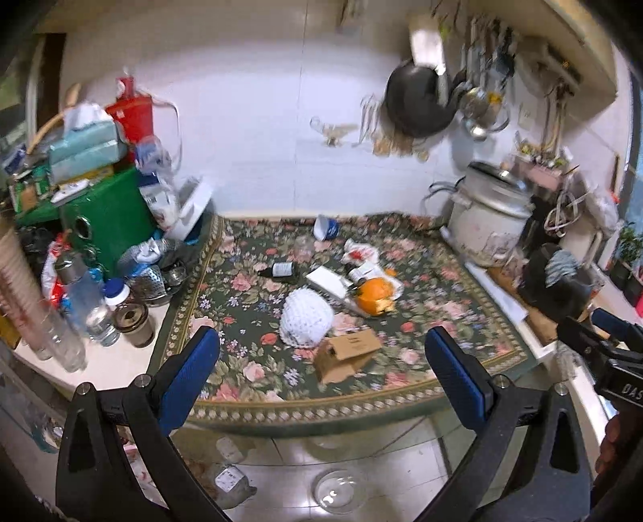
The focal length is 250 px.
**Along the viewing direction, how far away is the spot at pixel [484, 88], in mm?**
Around 458 mm.

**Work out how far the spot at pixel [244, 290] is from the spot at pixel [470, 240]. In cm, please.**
Close to 60.3 cm.

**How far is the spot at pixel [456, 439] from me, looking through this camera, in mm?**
Depth: 698 mm.

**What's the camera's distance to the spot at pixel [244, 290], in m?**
The depth is 0.497 m.

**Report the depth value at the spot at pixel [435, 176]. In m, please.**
Close to 0.699 m.

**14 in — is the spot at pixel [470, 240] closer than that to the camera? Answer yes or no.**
No.

